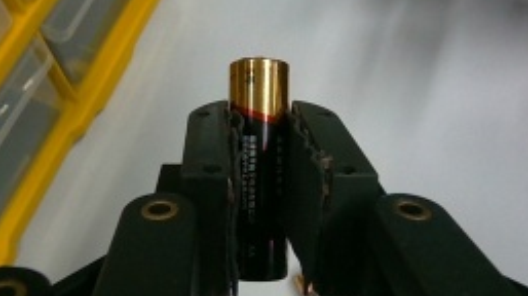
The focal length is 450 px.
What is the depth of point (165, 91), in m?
0.34
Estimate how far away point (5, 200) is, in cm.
27.3
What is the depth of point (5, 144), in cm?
25.4
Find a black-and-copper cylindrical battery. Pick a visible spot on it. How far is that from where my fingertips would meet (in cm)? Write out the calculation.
Where the fingertips would meet: at (255, 155), depth ≈ 11.4 cm
Black-and-copper cylindrical battery: at (257, 75), depth ≈ 8.9 cm
Forward = object depth − fingertip depth = 8.9 − 11.4 = -2.5 cm
Right of the fingertips ≈ -0.2 cm
Down from the fingertips ≈ -1.8 cm
Distance = √(forward² + right² + down²) = √((-2.5)² + (-0.2)² + (-1.8)²) = 3.1 cm
